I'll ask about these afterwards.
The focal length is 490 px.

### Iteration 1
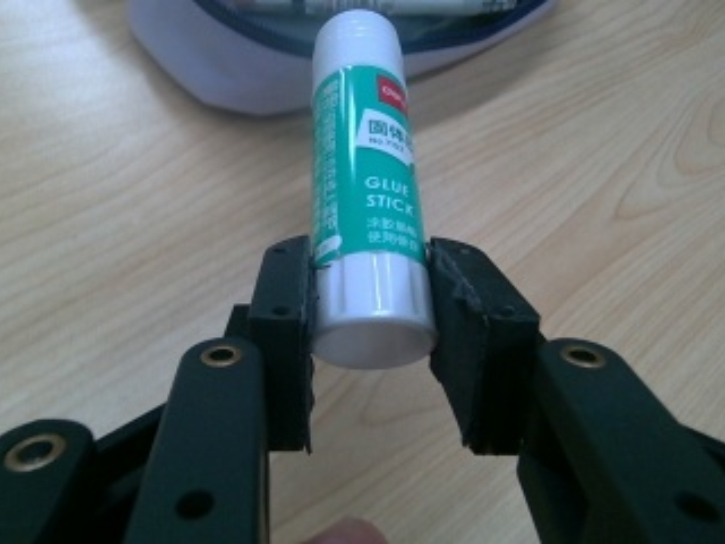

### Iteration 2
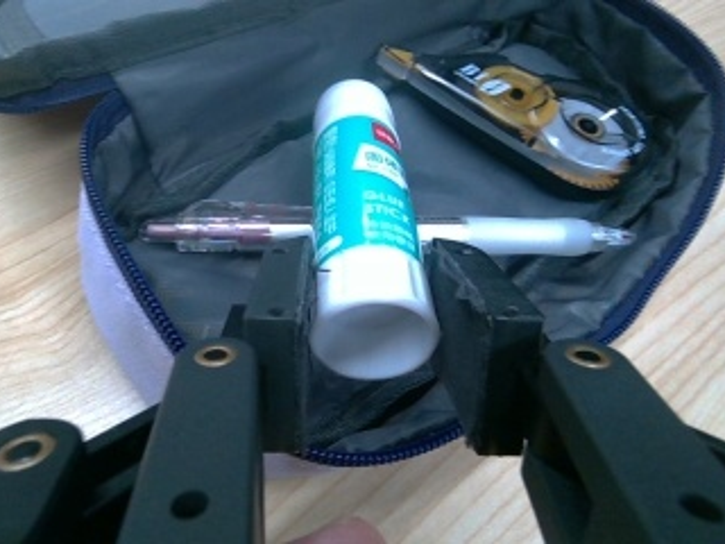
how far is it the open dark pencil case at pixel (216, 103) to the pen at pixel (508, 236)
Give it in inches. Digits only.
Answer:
3.9
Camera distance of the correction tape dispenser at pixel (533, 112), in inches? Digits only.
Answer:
7.0
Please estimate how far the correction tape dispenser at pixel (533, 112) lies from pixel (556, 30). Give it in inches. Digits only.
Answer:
2.5
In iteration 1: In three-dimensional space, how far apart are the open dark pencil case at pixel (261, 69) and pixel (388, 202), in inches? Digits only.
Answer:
3.7
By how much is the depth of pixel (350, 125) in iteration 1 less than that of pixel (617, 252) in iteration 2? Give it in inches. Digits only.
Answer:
2.3
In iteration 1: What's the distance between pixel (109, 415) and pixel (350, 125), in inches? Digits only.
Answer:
3.8
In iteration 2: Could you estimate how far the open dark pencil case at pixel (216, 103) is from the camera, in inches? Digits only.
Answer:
6.0
